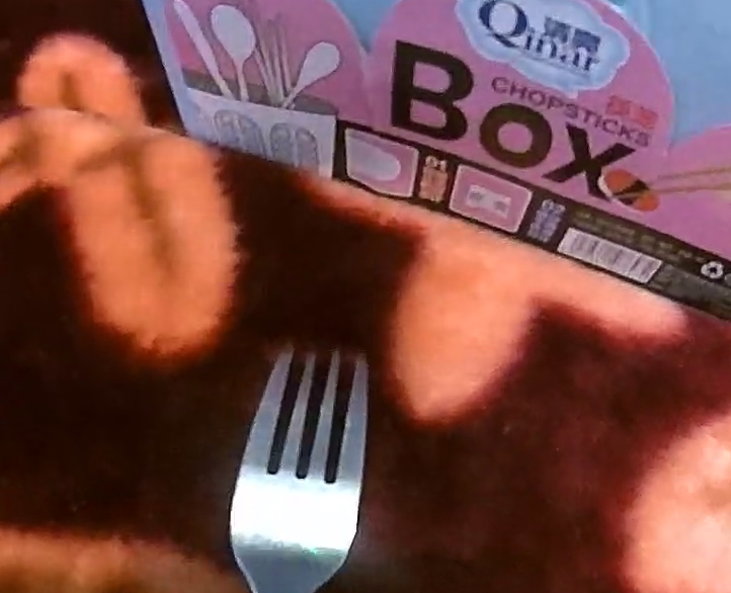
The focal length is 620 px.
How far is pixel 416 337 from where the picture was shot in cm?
13.9

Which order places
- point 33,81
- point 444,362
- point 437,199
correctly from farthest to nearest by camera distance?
1. point 33,81
2. point 437,199
3. point 444,362

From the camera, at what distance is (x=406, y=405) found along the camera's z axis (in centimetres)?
13.0

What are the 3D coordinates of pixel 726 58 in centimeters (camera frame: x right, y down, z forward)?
(6.5, -4.8, 9.3)

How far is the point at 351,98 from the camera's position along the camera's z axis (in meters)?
0.140

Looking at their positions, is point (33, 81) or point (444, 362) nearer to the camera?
point (444, 362)

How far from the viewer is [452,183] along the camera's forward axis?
0.152 metres

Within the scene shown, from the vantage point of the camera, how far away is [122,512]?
116 mm

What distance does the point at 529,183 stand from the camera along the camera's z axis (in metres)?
0.142

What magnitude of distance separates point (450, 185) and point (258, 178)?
4.9cm

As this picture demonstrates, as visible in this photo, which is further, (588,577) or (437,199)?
(437,199)

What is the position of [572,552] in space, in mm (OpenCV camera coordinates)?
(44, 50, 116)

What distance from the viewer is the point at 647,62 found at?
0.336 feet

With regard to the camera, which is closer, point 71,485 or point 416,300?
point 71,485

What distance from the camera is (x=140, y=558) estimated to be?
112mm

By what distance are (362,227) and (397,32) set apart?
0.171 feet

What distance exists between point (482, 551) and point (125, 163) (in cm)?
13.5

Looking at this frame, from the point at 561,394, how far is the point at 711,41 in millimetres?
83

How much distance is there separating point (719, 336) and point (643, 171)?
0.171ft

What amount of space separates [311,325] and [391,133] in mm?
50

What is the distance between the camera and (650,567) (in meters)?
0.115

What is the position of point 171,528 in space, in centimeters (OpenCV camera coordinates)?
(-3.9, 4.6, 11.5)

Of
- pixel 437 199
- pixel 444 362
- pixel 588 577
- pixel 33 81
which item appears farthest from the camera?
pixel 33 81
